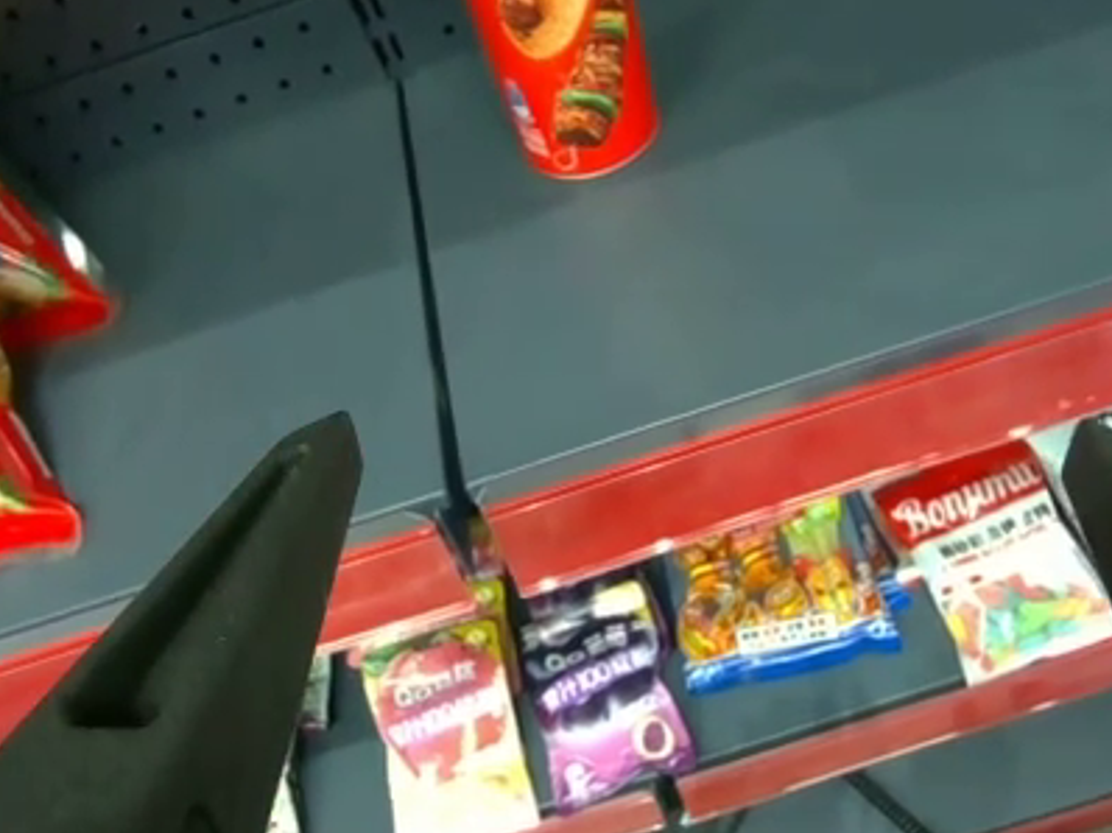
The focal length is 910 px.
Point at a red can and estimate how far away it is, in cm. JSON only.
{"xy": [554, 18], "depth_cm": 34.8}
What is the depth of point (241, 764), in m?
0.090
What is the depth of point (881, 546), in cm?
70.4
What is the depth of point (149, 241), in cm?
45.6
